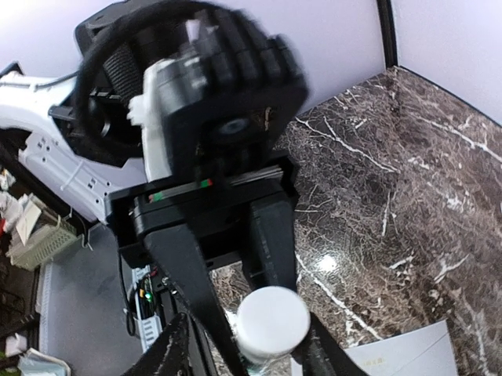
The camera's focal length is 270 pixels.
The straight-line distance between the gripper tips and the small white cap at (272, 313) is 2.0 cm.
